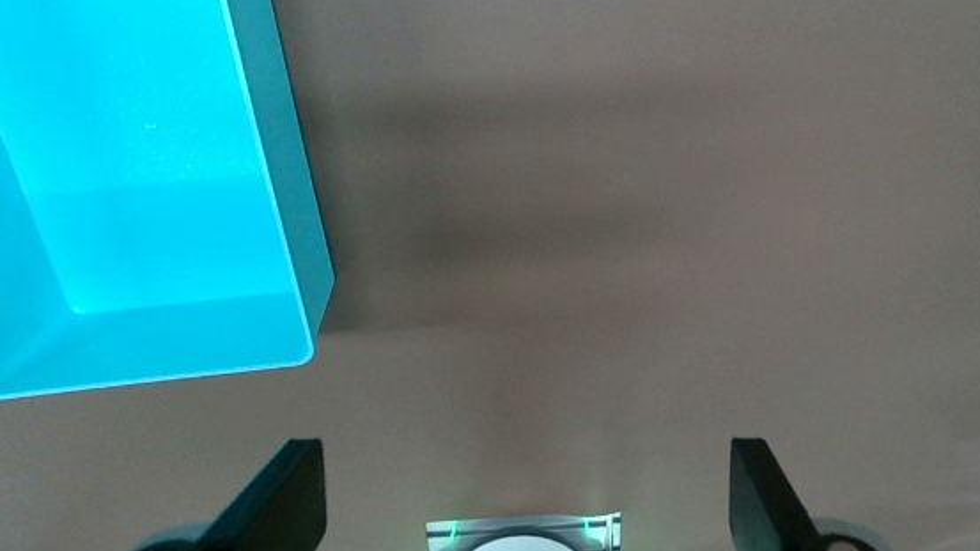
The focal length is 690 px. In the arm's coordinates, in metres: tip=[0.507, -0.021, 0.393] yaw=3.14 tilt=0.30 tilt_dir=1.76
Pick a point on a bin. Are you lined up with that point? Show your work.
Bin: pixel (266, 139)
Spot straight below the gripper: (526, 82)
Gap right in the image ≈ -0.170 m
Gap up in the image ≈ -0.010 m
Image right, in the arm's axes = (cos(yaw), sin(yaw)) = (cos(3.14), sin(3.14)) = (-1.000, 0.002)
Image up, in the arm's axes = (-sin(yaw), cos(yaw)) = (-0.002, -1.000)
Move = gap right × image right + gap up × image up = -0.170 × (-1.000, 0.002) + (-0.010) × (-0.002, -1.000) = (0.170, 0.010) m
Target = tip + move = (0.507, -0.021) + (0.170, 0.010) = (0.677, -0.011) m
Distance to move = √(0.170² + 0.010²) = 0.170 m
Lined up (within 0.02 m)? 0.170 ≥ 0.02, so no
